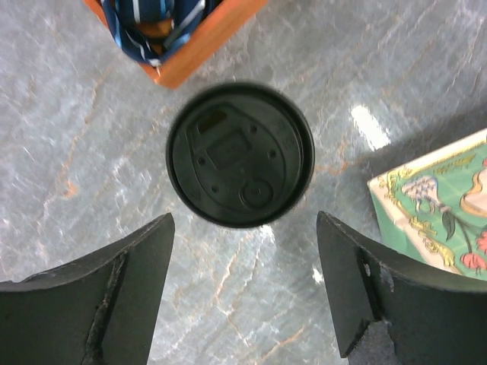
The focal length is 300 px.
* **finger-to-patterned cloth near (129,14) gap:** 160 mm.
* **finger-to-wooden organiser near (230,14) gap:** 150 mm.
